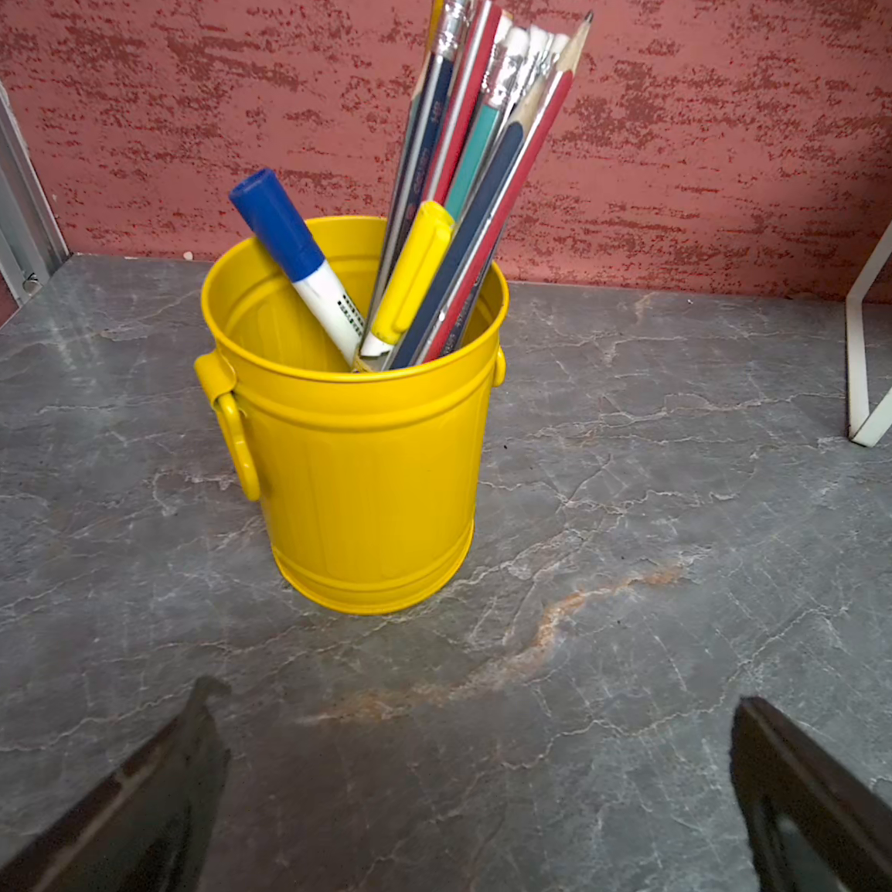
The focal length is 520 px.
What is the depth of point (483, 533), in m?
0.244
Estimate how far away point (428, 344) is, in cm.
16.9
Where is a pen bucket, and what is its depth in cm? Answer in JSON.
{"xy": [353, 449], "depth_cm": 15.1}
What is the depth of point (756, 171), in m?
0.412
